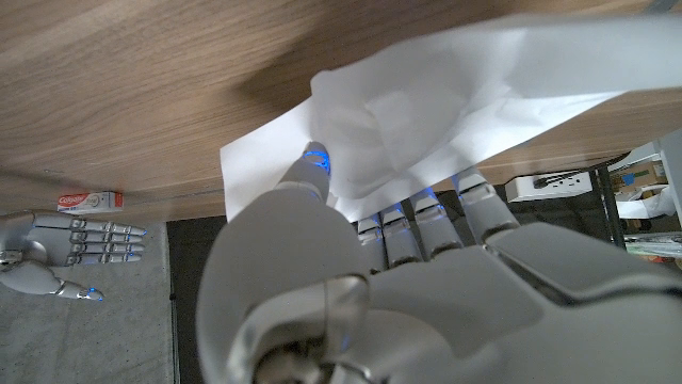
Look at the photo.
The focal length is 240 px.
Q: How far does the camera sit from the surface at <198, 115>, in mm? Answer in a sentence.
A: In camera coordinates, the surface at <198, 115> has a depth of 272 millimeters.
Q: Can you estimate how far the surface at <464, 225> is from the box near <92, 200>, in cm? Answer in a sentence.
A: A string stretched from the box near <92, 200> to the surface at <464, 225> would measure 96.3 centimeters.
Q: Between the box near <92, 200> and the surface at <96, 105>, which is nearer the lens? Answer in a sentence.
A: Of the surface at <96, 105> and the box near <92, 200>, nearest the camera position is the surface at <96, 105>.
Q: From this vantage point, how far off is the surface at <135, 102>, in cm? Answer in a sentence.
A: Measured from the camera, the surface at <135, 102> is 24.5 centimeters away.
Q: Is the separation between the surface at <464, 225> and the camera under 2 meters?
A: yes
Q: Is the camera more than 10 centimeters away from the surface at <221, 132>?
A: yes
